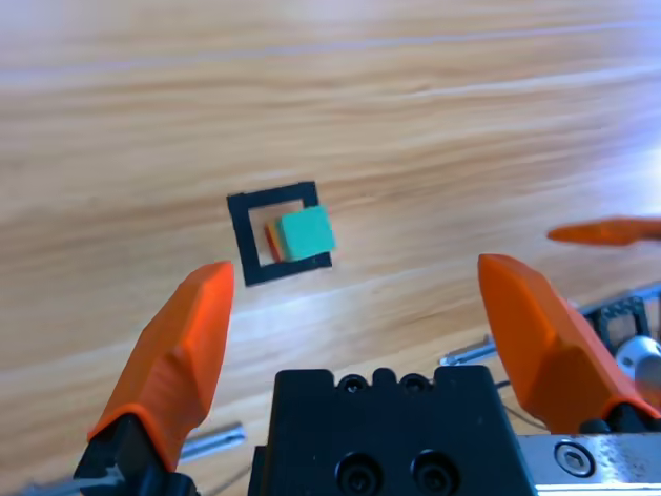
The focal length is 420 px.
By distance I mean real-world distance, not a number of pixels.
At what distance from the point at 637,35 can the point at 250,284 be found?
27.32 inches

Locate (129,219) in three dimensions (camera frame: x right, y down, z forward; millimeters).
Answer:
(-207, -30, 426)

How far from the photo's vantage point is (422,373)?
50.9 centimetres

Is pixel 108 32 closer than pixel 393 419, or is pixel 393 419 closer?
pixel 393 419

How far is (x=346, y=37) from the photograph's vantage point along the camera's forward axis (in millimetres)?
499

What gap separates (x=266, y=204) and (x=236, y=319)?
0.432 feet

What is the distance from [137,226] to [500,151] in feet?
1.511

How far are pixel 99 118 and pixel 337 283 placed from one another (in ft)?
1.011

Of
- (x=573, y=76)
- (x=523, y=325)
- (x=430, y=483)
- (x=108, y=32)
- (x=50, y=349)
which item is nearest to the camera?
(x=430, y=483)

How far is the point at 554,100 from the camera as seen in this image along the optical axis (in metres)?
0.583

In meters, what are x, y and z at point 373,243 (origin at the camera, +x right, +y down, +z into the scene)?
(0.052, -0.006, 0.498)

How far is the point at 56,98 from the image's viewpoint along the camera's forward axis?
412 mm

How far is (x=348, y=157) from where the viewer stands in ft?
1.620

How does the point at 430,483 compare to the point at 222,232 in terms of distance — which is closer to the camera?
the point at 430,483

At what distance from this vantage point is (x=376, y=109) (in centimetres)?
50.6

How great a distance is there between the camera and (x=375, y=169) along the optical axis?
503 mm

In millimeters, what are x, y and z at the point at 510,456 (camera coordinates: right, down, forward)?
(27, 32, 62)

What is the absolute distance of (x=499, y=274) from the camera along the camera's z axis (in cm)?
12.0

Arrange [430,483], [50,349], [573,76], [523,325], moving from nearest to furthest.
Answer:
[430,483], [523,325], [50,349], [573,76]

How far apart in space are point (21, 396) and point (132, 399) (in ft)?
1.375

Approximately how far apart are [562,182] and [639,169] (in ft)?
0.493

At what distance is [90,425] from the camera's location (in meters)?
0.407

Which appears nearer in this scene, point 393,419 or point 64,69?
point 393,419
